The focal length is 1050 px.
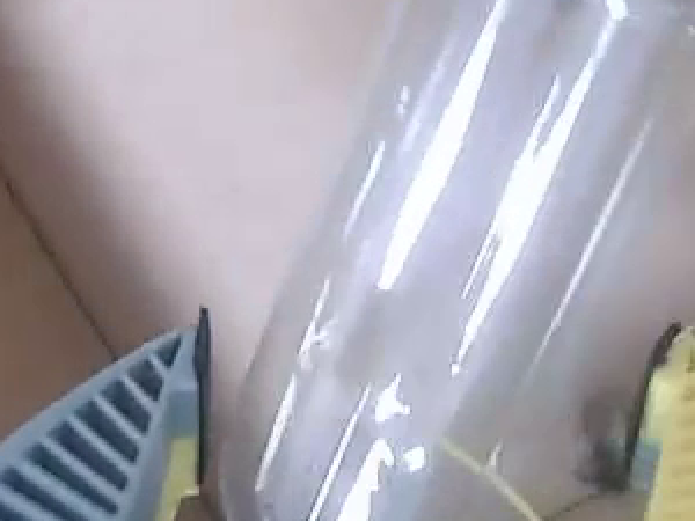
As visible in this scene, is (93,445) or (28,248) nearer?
(93,445)

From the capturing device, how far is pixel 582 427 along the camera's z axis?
0.197 metres

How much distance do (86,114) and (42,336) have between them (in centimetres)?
4.7

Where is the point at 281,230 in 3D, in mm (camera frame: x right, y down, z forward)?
(-13, -6, 207)

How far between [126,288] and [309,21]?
68 millimetres

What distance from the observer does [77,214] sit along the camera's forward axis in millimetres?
222

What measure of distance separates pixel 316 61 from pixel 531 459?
0.280ft

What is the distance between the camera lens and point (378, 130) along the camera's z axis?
19.7 cm

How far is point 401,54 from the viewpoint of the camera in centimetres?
19.4

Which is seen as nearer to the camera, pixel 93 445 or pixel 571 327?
pixel 93 445

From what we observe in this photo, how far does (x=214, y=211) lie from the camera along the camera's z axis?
0.211 meters

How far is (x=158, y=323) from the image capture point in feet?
0.718

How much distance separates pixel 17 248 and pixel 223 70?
0.059 metres

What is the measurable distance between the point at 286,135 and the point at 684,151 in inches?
2.89

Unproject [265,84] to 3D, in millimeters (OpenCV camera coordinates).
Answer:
(-16, -34, 203)

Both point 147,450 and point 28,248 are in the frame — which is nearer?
point 147,450

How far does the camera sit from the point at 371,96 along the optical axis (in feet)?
0.646

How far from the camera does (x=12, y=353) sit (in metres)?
0.205

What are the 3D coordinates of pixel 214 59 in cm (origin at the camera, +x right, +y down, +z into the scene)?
(-2.6, -4.0, 20.6)

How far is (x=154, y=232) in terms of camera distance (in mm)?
216

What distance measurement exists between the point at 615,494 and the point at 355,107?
0.085 m
